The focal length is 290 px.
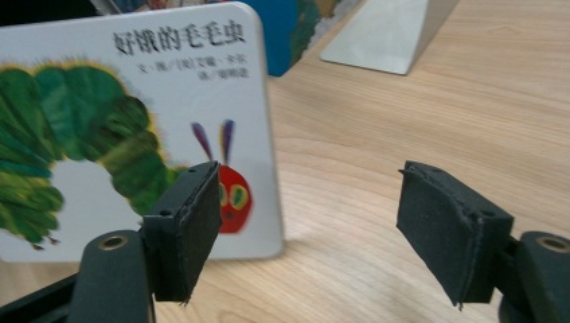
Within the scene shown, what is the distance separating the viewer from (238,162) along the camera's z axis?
141 mm

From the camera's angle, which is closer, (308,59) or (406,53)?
(406,53)

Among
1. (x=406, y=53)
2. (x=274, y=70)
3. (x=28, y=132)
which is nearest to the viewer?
(x=28, y=132)

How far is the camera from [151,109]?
131mm

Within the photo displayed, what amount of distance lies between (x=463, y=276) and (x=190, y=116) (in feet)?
0.380

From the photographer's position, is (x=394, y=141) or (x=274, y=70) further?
(x=274, y=70)

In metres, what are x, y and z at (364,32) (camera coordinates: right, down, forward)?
(0.076, -0.121, 0.274)

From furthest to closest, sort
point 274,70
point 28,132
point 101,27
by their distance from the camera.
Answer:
point 274,70, point 28,132, point 101,27

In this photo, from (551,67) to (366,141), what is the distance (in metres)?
0.131

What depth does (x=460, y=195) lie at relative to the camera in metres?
0.072

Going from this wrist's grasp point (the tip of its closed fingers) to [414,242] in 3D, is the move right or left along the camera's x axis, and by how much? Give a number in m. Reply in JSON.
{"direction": "right", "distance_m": 0.032}

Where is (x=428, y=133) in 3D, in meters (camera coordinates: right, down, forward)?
(0.094, -0.018, 0.190)

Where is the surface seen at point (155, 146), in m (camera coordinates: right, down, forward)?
(-0.061, -0.007, 0.138)

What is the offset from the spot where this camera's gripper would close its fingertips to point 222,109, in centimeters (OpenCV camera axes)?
(-3.6, -2.9, 1.7)

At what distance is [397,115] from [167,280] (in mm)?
185

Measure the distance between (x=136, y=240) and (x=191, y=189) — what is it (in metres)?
0.019

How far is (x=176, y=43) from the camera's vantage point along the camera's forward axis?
0.118 m

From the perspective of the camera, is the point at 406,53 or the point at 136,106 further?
the point at 406,53

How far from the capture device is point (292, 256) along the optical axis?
0.546 feet

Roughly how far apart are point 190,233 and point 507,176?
170 mm

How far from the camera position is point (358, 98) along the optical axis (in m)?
0.227

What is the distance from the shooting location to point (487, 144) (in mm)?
174

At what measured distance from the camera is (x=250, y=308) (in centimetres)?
15.6

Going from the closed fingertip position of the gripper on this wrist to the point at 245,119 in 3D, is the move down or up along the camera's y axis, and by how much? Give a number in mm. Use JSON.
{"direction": "up", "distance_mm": 25}

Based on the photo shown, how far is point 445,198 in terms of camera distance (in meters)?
0.074

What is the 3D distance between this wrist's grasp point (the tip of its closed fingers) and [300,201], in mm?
77

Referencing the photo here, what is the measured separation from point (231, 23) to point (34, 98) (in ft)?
0.318
